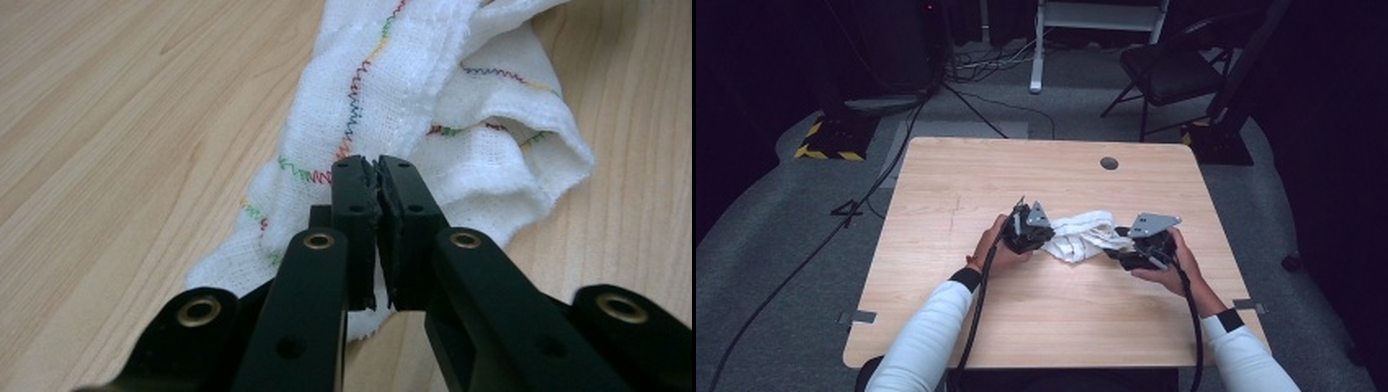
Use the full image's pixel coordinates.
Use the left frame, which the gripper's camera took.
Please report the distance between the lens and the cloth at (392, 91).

I'd estimate 0.116 m.

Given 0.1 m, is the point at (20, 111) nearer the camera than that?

No

